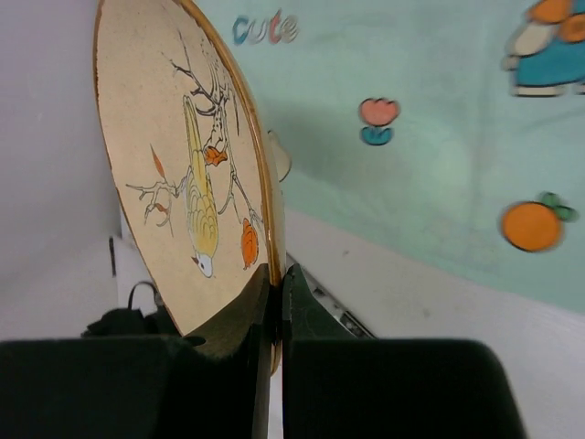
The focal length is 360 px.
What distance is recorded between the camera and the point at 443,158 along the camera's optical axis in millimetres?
264

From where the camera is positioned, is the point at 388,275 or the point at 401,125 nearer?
the point at 401,125

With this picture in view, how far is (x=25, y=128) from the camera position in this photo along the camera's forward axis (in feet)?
1.954

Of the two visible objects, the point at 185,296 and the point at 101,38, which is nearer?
the point at 101,38

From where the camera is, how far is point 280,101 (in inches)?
14.16

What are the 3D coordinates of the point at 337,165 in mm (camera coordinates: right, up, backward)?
(40, 51, -332)

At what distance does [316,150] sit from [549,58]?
0.618 ft

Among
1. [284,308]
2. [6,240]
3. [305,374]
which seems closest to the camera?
[305,374]

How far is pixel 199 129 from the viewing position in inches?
6.57

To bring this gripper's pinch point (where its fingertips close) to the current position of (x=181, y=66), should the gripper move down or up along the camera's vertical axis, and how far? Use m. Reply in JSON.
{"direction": "up", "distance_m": 0.088}

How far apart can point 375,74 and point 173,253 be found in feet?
0.677

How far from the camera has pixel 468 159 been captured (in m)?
0.252

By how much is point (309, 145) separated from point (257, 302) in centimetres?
27.0

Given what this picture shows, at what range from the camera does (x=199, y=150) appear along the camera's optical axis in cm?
17.4

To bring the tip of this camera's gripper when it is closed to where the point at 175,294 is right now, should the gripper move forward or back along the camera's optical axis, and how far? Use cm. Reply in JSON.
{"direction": "forward", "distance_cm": 9.4}

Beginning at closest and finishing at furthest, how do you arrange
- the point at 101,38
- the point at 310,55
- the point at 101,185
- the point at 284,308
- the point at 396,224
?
the point at 284,308 < the point at 101,38 < the point at 396,224 < the point at 310,55 < the point at 101,185

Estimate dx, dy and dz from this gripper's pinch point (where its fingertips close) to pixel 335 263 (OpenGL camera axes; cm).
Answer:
(4.6, -2.2, -20.8)

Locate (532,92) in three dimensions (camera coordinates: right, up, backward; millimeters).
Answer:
(146, 79, -218)

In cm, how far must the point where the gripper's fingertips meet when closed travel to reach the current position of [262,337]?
7.4

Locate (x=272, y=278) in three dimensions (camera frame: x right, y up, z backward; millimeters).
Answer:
(-7, -19, -123)

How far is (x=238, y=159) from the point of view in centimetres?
14.9

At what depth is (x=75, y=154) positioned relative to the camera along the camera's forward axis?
0.661m

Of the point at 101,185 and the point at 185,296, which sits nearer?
the point at 185,296

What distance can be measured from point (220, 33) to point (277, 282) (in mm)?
377

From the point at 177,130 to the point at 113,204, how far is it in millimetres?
642

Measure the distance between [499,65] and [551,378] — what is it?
21.1 cm

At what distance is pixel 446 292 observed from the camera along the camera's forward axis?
283 millimetres
